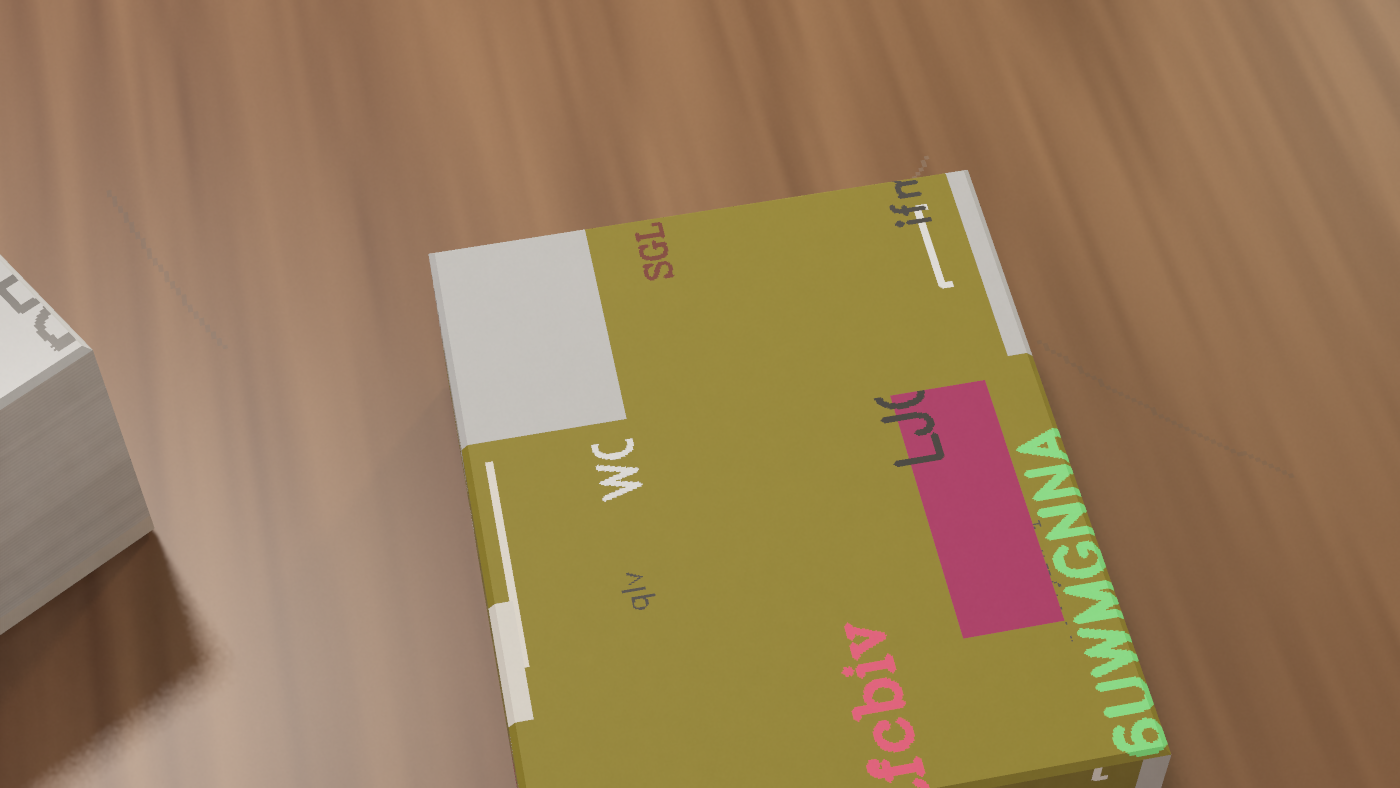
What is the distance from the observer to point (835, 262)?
31.1cm

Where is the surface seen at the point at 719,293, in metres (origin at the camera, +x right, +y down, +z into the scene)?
(0.002, -0.013, 0.308)

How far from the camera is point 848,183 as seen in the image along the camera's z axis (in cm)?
35.6

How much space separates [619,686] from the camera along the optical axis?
275mm

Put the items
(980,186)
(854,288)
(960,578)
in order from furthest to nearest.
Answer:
(980,186) → (854,288) → (960,578)

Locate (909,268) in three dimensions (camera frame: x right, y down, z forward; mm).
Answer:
(27, -16, 310)

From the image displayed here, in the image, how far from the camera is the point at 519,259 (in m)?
0.31

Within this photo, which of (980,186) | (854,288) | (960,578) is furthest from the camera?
(980,186)

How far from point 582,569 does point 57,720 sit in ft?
0.24

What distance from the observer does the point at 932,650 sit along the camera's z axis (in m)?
0.28

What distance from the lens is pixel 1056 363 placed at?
0.34 metres

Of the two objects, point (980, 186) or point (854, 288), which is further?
point (980, 186)

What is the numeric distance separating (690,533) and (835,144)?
9.4cm

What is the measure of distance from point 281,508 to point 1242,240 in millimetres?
141

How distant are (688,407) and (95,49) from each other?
0.13 m

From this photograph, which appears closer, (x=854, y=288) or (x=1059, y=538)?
(x=1059, y=538)

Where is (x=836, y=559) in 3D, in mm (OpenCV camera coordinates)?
(16, 19, 284)

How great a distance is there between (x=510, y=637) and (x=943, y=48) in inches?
5.39

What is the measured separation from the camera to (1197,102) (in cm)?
36.5

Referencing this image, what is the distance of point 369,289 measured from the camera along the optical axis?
1.133 ft

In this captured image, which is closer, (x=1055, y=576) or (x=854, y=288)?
(x=1055, y=576)

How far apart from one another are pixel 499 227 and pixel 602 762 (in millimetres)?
107

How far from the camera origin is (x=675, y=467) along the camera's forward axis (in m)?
0.29
